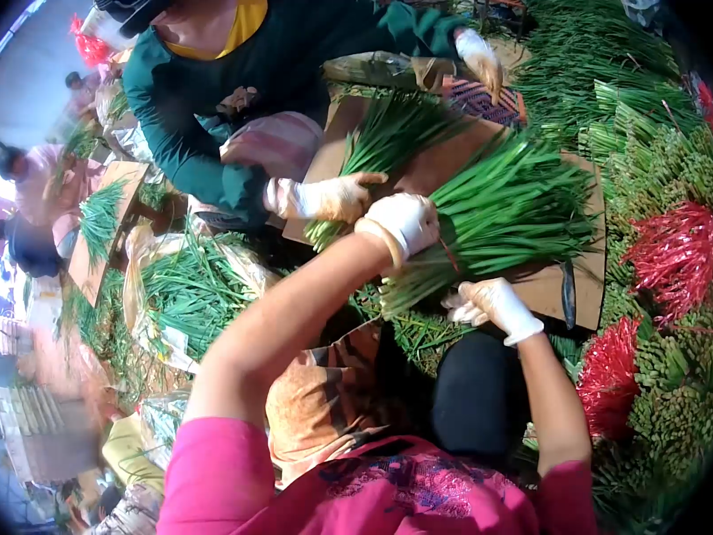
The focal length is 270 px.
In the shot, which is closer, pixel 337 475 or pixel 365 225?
pixel 337 475

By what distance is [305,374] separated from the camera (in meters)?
0.405

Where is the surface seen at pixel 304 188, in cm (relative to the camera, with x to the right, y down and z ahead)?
(-8.4, -12.9, 43.1)

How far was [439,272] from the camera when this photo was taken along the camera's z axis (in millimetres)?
395

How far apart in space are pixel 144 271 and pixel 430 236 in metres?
0.840

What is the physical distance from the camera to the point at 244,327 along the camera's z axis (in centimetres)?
23.0

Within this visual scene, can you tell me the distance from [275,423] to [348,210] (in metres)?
0.378

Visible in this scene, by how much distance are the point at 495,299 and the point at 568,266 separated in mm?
227

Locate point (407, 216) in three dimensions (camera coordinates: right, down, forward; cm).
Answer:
(5.9, -5.9, 31.2)

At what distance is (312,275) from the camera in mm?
268

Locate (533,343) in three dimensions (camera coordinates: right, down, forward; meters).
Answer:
(0.235, 0.099, 0.298)

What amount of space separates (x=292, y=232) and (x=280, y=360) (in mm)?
309

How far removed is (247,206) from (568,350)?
786mm

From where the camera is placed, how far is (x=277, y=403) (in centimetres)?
38.7

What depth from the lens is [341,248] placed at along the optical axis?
11.81 inches

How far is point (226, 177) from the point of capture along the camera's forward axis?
0.382 meters

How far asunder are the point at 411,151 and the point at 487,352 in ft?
1.306

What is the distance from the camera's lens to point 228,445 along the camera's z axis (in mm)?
155

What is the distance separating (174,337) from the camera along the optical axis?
608mm
